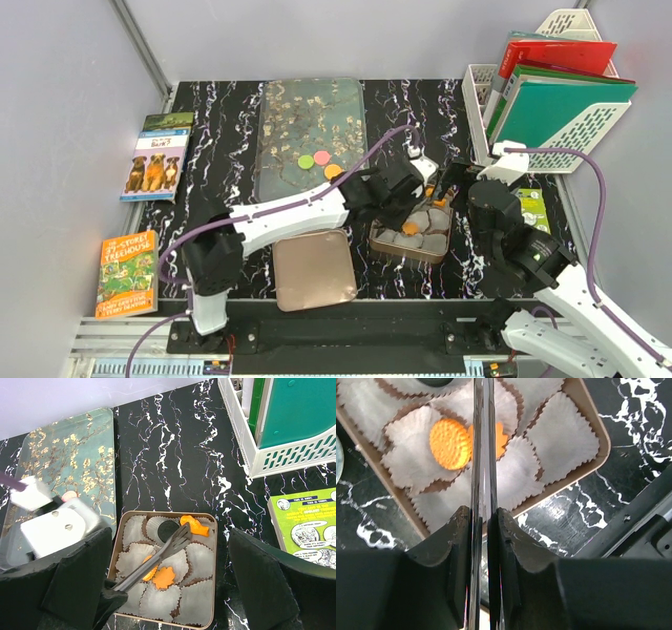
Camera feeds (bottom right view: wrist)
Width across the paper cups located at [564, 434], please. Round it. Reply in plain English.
Close to 6 centimeters.
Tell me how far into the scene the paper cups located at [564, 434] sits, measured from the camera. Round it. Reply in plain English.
I'd say 25 centimeters.
